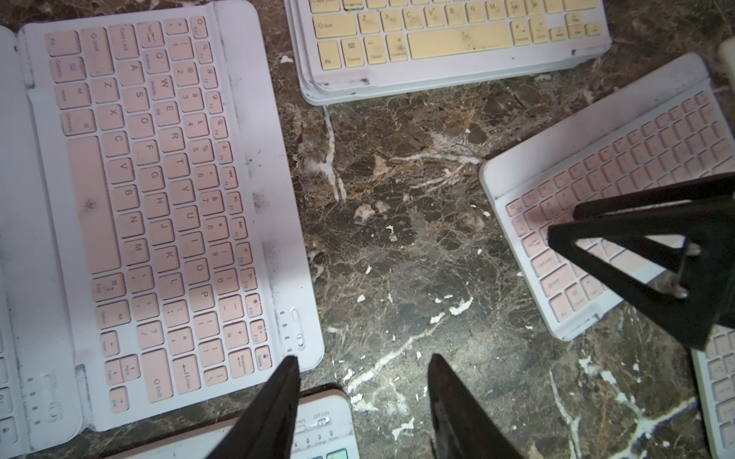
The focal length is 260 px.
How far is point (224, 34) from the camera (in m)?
0.181
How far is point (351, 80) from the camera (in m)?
0.180
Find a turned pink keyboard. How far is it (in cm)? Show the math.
Position in the image: (144, 121)
Opposite edges: (130, 23), (189, 391)
Apparent span = √((189 - 130)² + (391 - 23)²) = 373 px
True span ≈ 23.0 cm
Depth = focal length · true span / apparent span = 260 · 23.0 / 373 = 16.0 cm
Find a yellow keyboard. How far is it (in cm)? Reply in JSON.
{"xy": [358, 40], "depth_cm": 18.5}
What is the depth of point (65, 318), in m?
0.158
